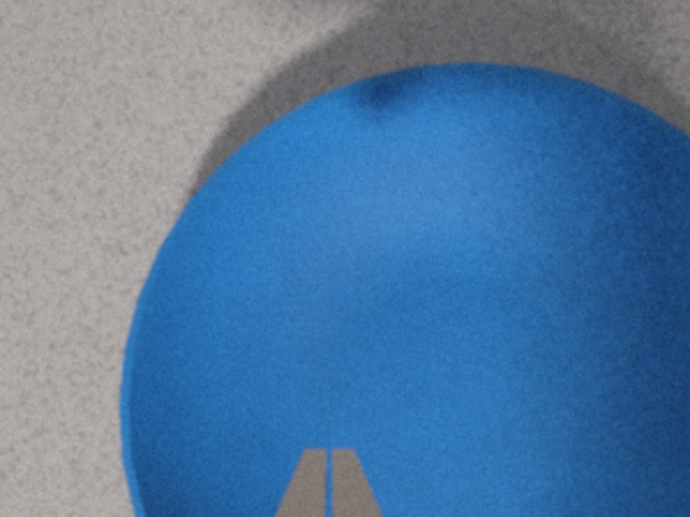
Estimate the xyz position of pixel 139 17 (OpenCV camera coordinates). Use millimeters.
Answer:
(-79, -92, 307)

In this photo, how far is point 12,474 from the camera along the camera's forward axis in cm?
26.9

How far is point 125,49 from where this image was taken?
30.4 cm

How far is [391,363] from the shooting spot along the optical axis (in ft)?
0.82

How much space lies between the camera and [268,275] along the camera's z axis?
0.828 feet

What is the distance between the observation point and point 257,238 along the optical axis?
0.816 feet

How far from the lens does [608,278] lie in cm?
23.8

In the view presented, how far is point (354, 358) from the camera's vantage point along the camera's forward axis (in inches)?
9.93

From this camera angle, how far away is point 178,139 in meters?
0.29
